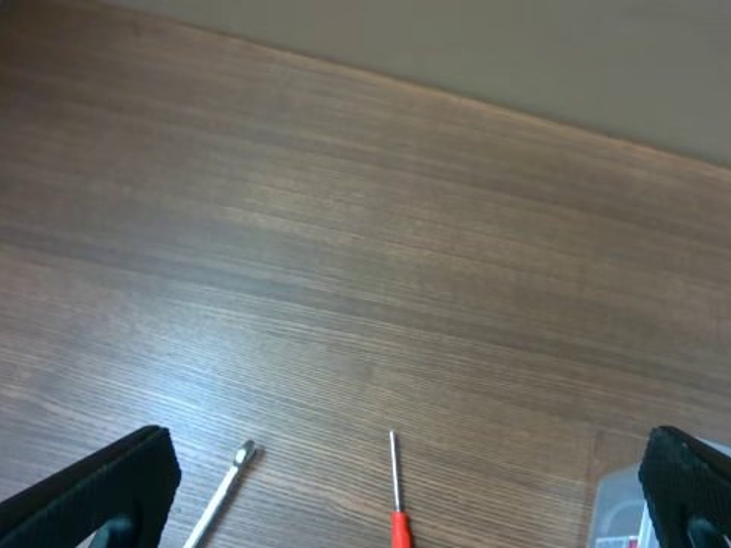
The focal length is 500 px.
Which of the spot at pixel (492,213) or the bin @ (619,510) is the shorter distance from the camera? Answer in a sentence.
Weighing the spot at pixel (492,213) against the bin @ (619,510) for camera distance, the nearer is the bin @ (619,510).
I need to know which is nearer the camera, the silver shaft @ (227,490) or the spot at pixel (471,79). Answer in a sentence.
Comparing the silver shaft @ (227,490) and the spot at pixel (471,79), the smaller distance from the camera belongs to the silver shaft @ (227,490).
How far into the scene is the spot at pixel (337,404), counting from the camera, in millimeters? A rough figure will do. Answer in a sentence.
The spot at pixel (337,404) lies at roughly 345mm from the camera.
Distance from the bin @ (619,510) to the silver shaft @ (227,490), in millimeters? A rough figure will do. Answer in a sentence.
The silver shaft @ (227,490) and the bin @ (619,510) are 252mm apart.
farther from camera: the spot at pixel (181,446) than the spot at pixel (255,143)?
No
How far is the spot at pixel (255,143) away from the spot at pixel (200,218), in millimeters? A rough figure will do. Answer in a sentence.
The vector from the spot at pixel (255,143) to the spot at pixel (200,218) has a length of 87mm.
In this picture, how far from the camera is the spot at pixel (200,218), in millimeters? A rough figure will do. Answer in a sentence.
Relative to the camera, the spot at pixel (200,218) sits at a depth of 414mm.
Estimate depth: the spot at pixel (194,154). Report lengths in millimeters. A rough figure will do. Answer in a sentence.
The depth of the spot at pixel (194,154) is 445mm.
